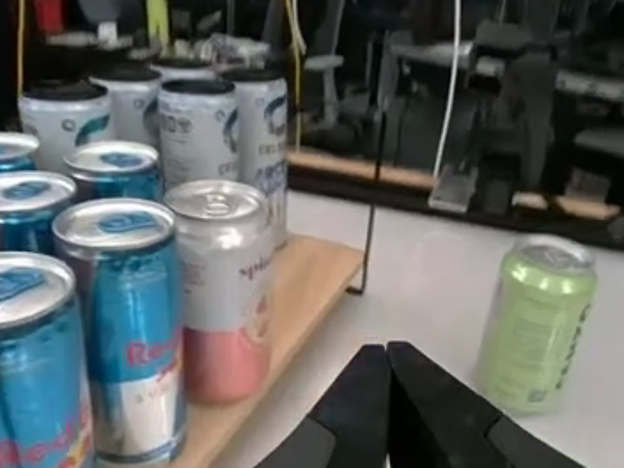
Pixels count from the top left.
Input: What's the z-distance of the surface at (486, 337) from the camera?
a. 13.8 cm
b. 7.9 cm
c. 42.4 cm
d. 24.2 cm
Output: c.
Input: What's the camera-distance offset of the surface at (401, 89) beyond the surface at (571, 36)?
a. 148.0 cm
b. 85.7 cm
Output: b.
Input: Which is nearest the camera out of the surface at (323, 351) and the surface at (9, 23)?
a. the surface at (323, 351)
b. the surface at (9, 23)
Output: a.
